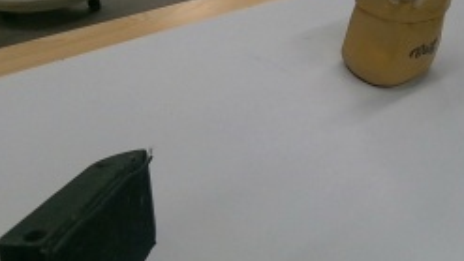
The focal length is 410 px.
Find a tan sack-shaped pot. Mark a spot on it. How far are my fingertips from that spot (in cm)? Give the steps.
Where the fingertips would meet: at (321, 171), depth ≈ 11.4 cm
Tan sack-shaped pot: at (391, 42), depth ≈ 32.2 cm
Forward = object depth − fingertip depth = 32.2 − 11.4 = 20.8 cm
Right of the fingertips ≈ 7.4 cm
Down from the fingertips ≈ -8.9 cm
Distance = √(forward² + right² + down²) = √(20.8² + 7.4² + (-8.9)²) = 23.8 cm
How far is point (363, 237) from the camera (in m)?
0.240
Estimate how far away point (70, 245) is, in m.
0.062
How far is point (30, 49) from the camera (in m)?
0.421
